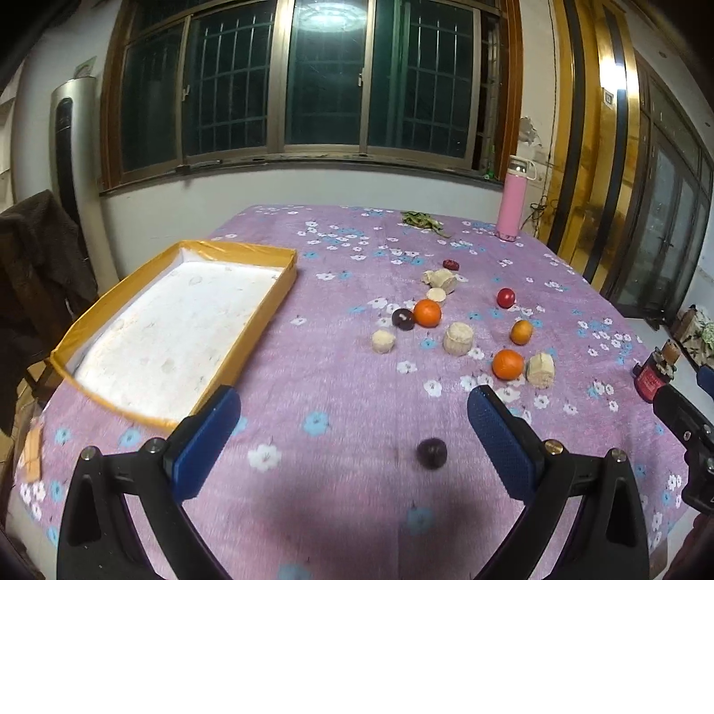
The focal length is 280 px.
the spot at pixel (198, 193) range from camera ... 128.8 cm
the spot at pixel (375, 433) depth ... 20.3 cm
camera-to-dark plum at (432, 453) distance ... 17.1 cm
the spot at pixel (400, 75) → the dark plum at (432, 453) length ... 161.7 cm
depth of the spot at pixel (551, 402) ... 22.2 cm
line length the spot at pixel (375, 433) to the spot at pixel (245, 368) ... 13.9 cm
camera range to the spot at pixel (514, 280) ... 45.0 cm
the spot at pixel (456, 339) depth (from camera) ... 27.5 cm
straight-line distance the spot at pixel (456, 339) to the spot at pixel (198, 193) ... 157.1 cm
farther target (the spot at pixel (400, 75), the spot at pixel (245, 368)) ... the spot at pixel (400, 75)
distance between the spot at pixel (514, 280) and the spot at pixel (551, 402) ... 28.8 cm
